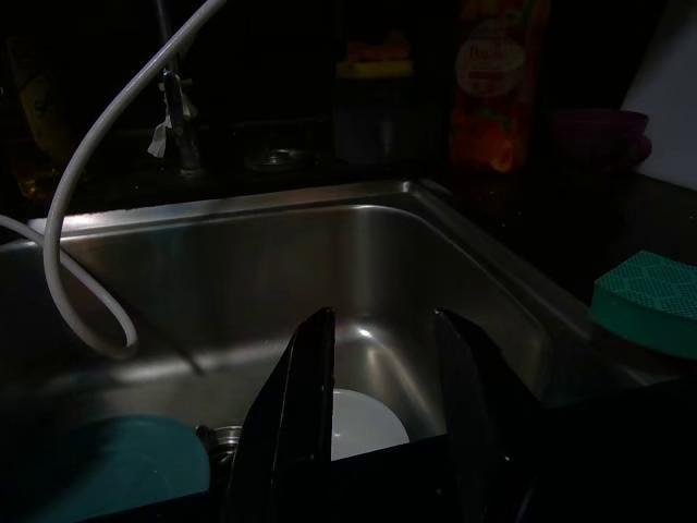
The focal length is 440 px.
distance from camera to pixel (168, 80)? Use inches. Use a full sentence.
Seen from the camera, pixel (168, 80) lies at a depth of 17.9 inches.
Please determine how far apart pixel (105, 345) and pixel (28, 105) are. Use inches. Use a full sentence.
The actual distance between pixel (105, 345) and pixel (28, 105) is close to 9.7 inches.
Looking at this photo, what's the depth of pixel (112, 446)? Use inches. Use a full sentence.
Pixel (112, 446) is at a depth of 16.8 inches.
Tell me how far it is between pixel (112, 446) and pixel (133, 414). Use inches. Use a full sentence.
The actual distance between pixel (112, 446) and pixel (133, 414) is close to 1.9 inches.
What's the camera depth reading for pixel (481, 126)? Use inches. Use a full sentence.
In camera coordinates, pixel (481, 126) has a depth of 18.8 inches.
